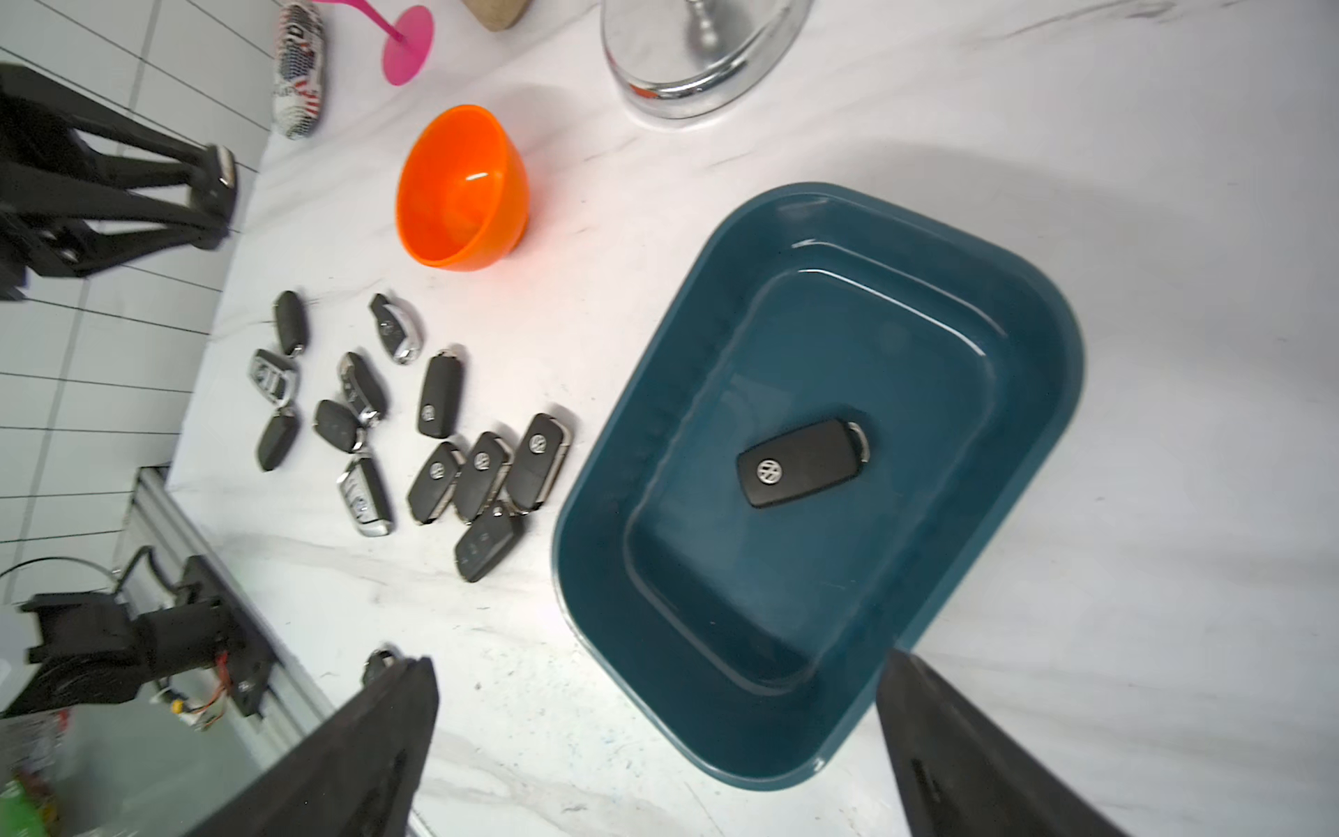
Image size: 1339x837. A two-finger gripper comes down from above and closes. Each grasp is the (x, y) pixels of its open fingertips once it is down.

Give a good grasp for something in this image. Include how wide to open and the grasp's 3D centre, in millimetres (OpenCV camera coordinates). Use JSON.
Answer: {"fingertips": [[786, 414], [822, 513]], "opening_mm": 55, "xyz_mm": [87, 24, 267]}

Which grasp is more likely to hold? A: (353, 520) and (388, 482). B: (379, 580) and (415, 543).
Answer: A

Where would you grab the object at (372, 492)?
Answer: [[345, 520], [393, 474]]

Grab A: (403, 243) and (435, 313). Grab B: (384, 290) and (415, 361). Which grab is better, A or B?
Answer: B

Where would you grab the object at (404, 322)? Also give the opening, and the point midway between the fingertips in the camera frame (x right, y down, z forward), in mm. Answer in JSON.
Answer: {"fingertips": [[384, 288], [409, 370]], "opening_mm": 89, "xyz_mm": [-237, -78, 437]}

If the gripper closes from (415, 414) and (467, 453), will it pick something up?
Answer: No

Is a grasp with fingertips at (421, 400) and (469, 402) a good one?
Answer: Yes

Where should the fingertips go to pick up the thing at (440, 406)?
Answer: [[430, 444], [450, 342]]

